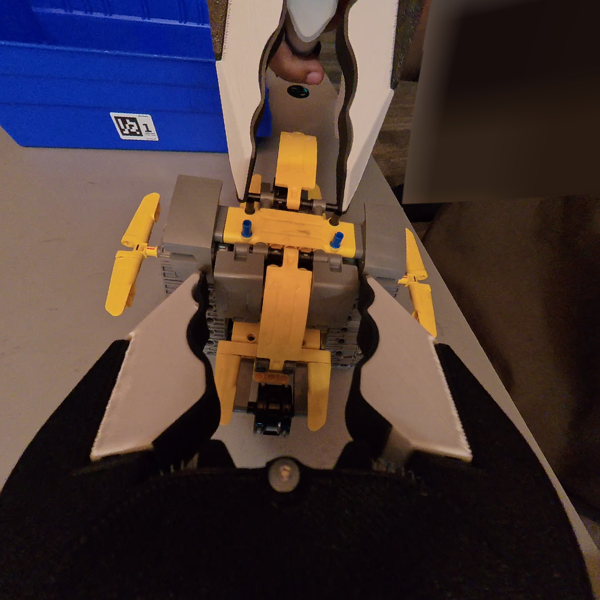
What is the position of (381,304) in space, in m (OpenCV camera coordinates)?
(0.031, 0.002, 0.108)

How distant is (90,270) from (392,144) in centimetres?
181.9

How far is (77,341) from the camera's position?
221mm

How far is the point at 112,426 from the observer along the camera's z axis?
6.2 centimetres

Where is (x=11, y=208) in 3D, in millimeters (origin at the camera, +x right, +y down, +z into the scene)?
(-290, -91, 264)

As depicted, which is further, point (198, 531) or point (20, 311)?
point (20, 311)

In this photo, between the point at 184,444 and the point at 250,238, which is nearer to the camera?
the point at 184,444

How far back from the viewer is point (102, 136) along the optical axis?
30.1cm

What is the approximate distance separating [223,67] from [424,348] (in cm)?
15.5

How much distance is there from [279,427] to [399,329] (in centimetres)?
9.7

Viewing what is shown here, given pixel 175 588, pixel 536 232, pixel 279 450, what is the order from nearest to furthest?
pixel 175 588 → pixel 279 450 → pixel 536 232

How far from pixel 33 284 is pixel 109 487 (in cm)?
27.6

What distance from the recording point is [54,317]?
226mm

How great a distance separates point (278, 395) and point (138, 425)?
0.328 ft

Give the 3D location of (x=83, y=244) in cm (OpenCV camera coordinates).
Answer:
(-21.2, -5.4, 26.0)

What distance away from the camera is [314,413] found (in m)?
0.16

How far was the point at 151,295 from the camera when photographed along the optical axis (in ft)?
0.82

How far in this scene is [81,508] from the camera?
0.161ft

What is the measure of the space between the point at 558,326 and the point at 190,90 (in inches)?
15.76

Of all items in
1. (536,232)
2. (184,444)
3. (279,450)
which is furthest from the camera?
(536,232)

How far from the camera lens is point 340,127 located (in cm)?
15.7

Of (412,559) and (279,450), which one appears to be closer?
(412,559)

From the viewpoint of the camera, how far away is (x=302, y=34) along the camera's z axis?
0.16 m
